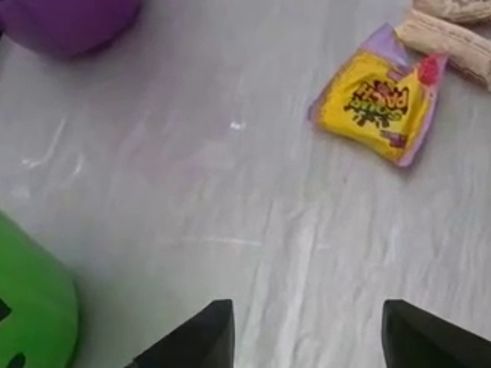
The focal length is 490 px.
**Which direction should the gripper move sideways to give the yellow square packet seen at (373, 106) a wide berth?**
left

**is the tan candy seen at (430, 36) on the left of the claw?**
no

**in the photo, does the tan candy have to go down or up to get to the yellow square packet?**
down

